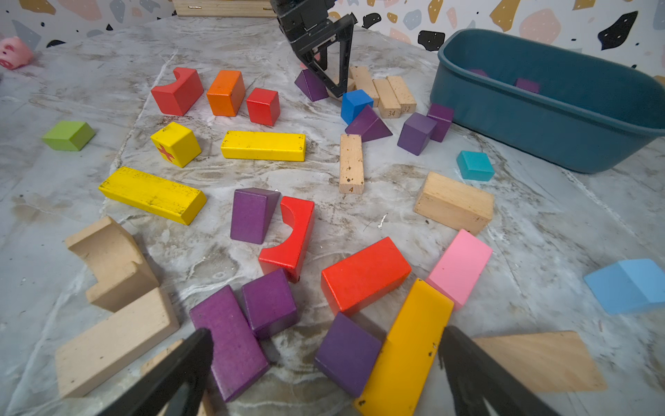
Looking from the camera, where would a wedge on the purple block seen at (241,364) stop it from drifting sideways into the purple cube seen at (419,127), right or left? Right.
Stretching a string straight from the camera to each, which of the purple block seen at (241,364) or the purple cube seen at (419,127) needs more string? The purple cube.
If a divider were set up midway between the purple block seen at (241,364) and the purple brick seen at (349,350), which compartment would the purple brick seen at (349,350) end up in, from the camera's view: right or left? Right.
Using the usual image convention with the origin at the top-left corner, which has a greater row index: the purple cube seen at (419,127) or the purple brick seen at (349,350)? The purple brick.
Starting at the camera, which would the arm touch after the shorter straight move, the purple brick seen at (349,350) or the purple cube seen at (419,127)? The purple brick.
